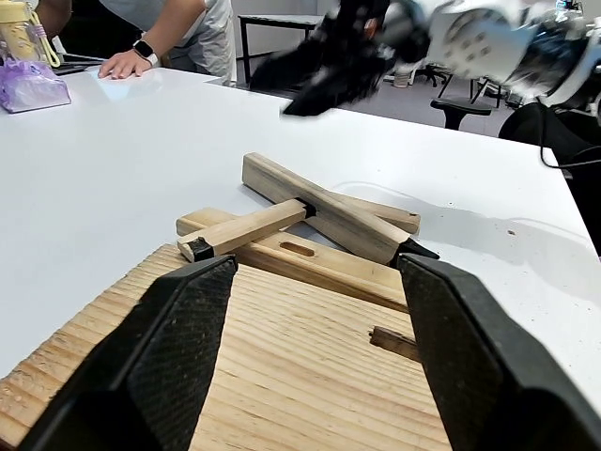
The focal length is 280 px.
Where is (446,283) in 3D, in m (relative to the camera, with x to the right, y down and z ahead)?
(0.033, 0.010, 0.068)

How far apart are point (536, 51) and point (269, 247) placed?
0.899 ft

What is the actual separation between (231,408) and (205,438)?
0.052 feet

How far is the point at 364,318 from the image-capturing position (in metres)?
0.188

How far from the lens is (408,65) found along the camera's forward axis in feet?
0.842

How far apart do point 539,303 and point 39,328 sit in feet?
1.271

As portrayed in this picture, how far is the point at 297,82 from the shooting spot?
246 mm

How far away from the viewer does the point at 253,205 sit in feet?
1.070

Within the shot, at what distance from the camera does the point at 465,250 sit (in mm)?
286

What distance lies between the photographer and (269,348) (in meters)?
0.166

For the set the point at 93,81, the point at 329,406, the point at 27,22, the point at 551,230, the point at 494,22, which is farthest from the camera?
the point at 93,81

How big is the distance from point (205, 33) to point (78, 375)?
3.846ft

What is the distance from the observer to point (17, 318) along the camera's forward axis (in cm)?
20.4

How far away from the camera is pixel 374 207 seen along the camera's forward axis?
0.304 meters

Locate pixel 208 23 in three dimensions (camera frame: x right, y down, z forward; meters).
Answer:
(-0.323, -0.711, 0.923)

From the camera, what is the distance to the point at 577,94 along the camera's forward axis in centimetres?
24.2

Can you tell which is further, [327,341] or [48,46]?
[48,46]

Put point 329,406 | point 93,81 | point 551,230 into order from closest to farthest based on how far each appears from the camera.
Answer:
point 329,406
point 551,230
point 93,81

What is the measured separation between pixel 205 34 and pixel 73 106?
22.49 inches

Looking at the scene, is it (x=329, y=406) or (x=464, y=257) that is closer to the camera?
(x=329, y=406)

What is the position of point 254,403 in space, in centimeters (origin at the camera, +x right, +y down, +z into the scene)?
(-2.7, 8.0, 14.3)

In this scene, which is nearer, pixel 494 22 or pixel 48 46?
pixel 494 22

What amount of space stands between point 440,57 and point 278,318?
0.889ft
